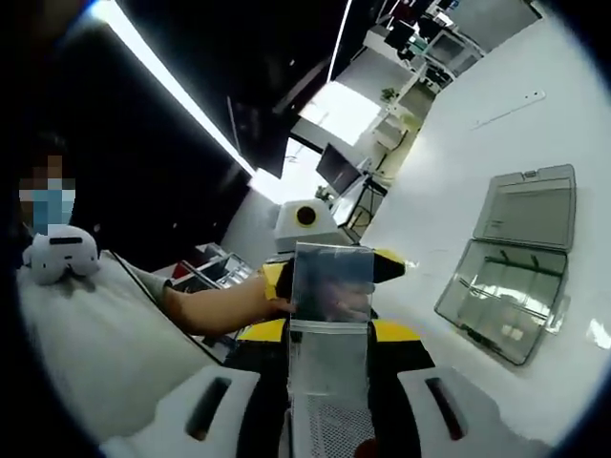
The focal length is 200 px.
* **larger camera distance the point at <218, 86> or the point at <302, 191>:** The point at <302, 191>
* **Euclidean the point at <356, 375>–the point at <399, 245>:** 48.0 centimetres
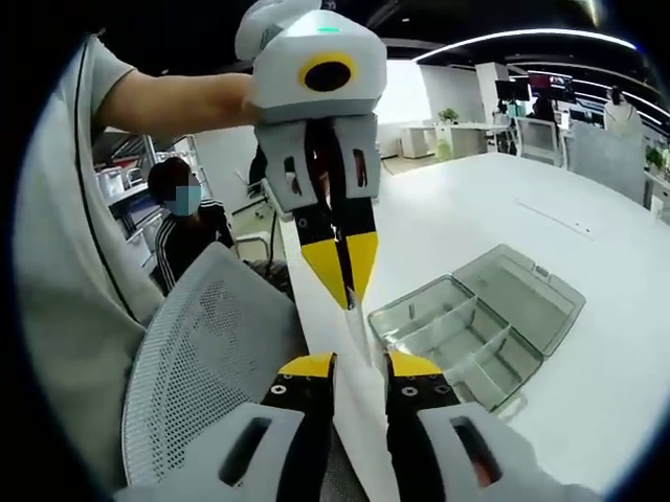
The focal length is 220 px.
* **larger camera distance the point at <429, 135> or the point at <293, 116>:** The point at <429, 135>
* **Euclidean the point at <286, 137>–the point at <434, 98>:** 572.0 centimetres
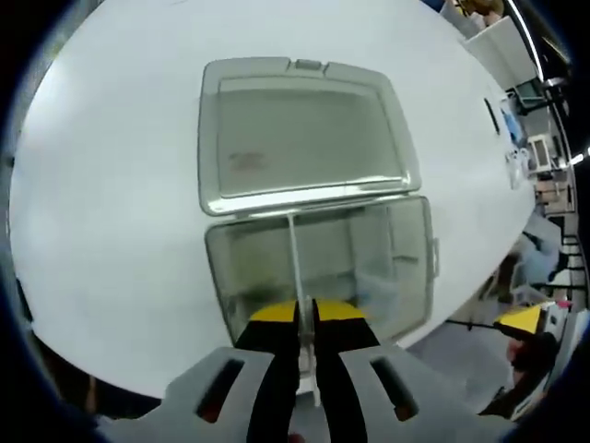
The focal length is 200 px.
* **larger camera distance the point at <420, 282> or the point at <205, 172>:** The point at <420, 282>
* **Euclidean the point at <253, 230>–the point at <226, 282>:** 4.8 centimetres
